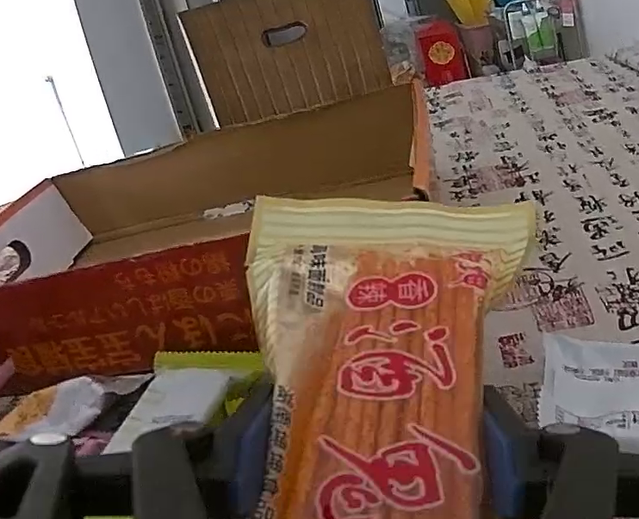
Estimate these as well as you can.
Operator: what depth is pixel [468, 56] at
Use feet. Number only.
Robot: 6.7
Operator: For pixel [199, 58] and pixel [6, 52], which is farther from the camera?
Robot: pixel [6, 52]
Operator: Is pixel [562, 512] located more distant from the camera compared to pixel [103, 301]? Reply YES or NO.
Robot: NO
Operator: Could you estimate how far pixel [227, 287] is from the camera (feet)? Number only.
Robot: 0.9
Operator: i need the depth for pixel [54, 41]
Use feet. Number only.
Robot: 8.8
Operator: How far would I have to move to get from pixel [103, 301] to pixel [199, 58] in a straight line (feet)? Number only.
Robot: 3.4
